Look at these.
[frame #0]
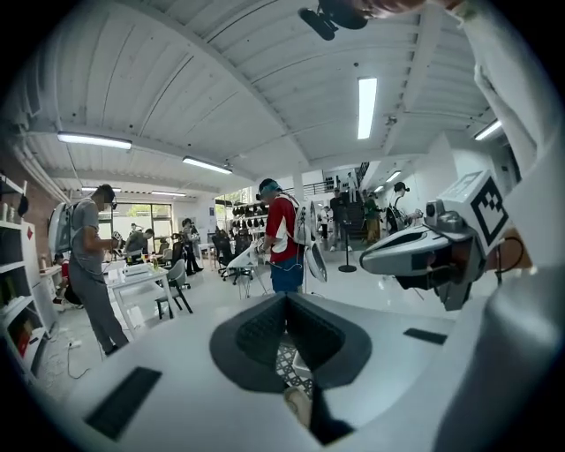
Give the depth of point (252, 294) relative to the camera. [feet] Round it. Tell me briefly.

Roughly 7 ft from the viewpoint.

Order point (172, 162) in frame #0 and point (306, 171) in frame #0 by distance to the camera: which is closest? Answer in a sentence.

Point (172, 162) in frame #0 is in front.

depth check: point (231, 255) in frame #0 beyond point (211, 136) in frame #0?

Yep

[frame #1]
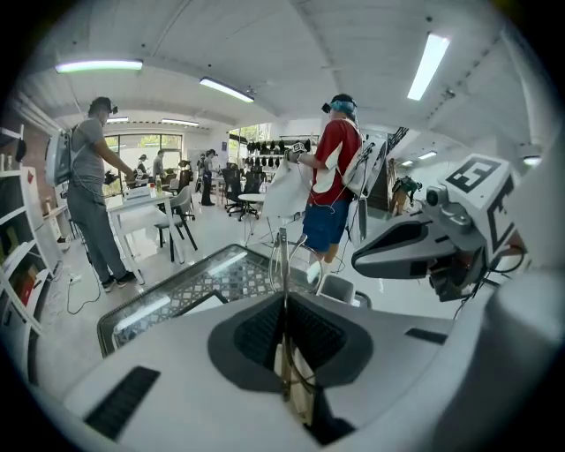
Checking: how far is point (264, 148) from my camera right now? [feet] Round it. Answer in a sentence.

That's 11 ft.

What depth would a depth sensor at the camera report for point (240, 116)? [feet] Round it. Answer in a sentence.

Its depth is about 11 ft.

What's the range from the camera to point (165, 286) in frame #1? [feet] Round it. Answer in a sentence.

Point (165, 286) in frame #1 sits about 1 ft away.

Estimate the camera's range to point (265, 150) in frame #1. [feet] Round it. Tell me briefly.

Depth: 11 ft.

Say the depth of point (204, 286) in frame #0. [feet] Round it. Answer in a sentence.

It's about 8 ft away.

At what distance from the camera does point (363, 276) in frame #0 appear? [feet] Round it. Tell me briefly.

Maybe 7 ft.

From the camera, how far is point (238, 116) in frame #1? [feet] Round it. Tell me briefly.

11 ft, roughly.

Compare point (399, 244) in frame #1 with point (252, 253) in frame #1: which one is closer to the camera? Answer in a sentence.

Point (399, 244) in frame #1 is nearer the lens.

